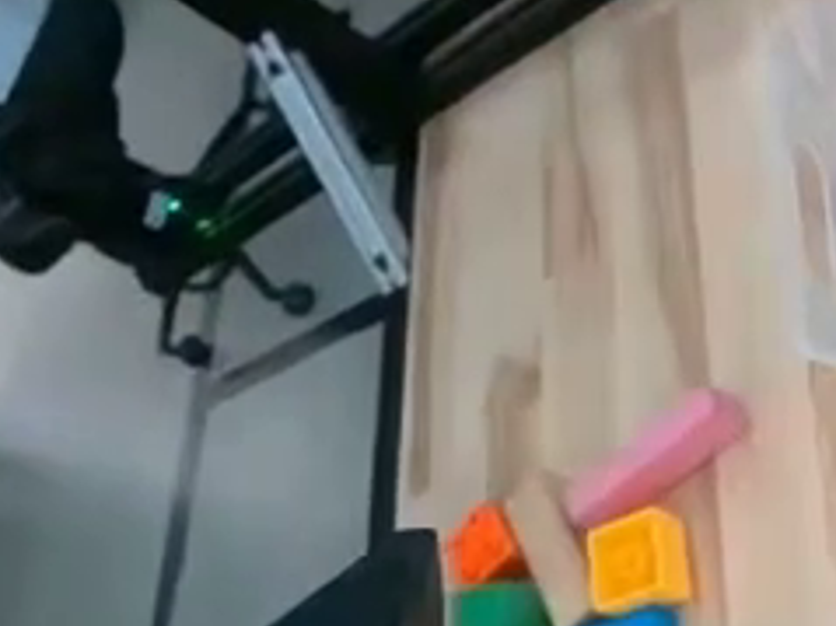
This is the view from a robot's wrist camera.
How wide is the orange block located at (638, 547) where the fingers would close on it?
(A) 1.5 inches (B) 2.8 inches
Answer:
(A) 1.5 inches
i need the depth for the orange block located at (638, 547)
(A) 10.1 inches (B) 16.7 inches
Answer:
(B) 16.7 inches
